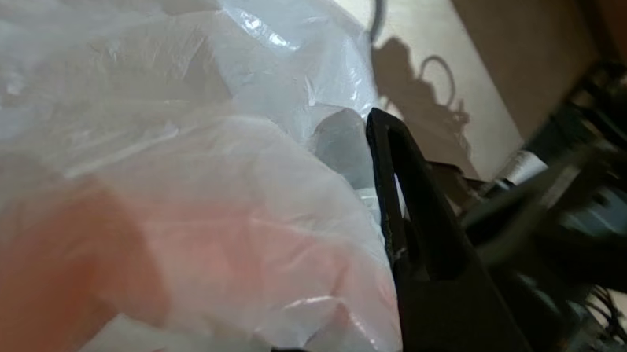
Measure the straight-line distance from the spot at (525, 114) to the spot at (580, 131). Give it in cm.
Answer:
59.8 cm.
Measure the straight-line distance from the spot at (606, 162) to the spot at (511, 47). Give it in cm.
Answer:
91.1 cm.
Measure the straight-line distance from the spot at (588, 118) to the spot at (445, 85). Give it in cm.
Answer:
48.1 cm.
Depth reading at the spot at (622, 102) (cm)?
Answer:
61.2 cm.
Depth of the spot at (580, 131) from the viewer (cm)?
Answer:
63.2 cm.
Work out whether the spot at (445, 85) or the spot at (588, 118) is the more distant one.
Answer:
The spot at (445, 85).
